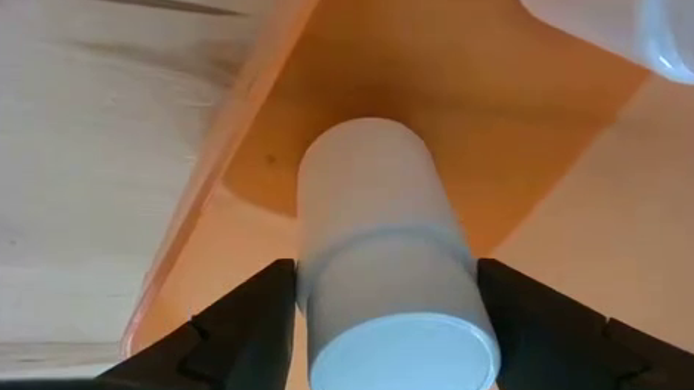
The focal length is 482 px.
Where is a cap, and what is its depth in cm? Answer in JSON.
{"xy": [325, 315], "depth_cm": 8.6}
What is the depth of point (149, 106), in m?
0.127
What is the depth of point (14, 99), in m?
0.120
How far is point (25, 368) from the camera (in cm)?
17.2
